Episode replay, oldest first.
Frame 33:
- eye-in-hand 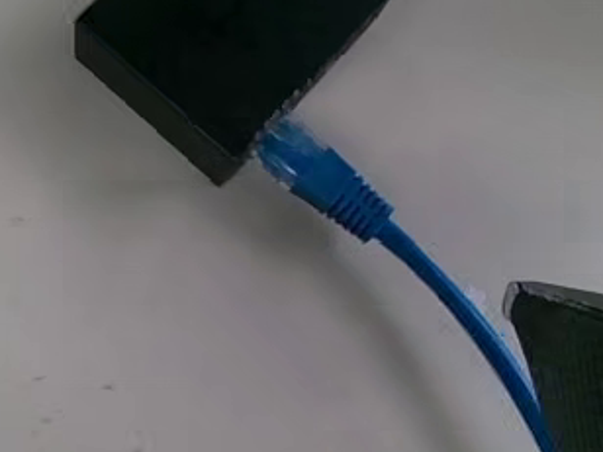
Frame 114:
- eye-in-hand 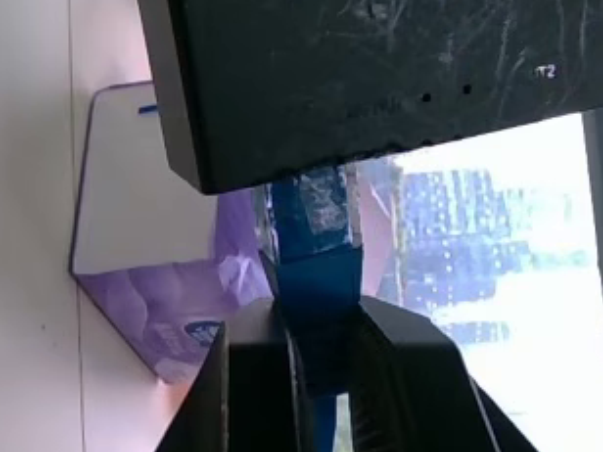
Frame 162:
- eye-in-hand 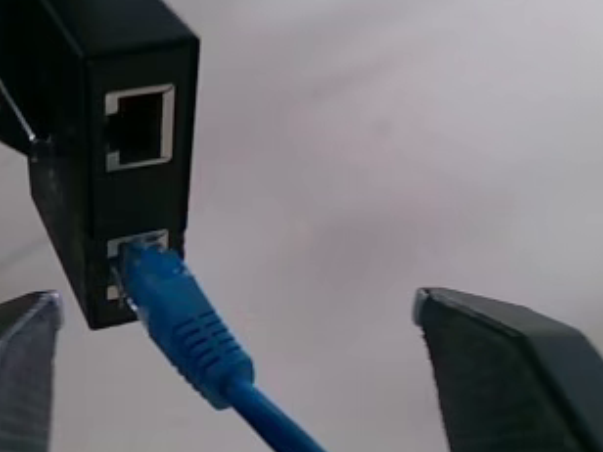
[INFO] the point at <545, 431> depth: 7cm.
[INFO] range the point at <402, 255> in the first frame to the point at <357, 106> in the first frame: 4cm.
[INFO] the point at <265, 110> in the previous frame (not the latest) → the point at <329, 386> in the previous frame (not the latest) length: 4cm.
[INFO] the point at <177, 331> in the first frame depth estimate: 17cm.
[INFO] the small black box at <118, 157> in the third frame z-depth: 12cm.
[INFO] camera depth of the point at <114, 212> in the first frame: 17cm.
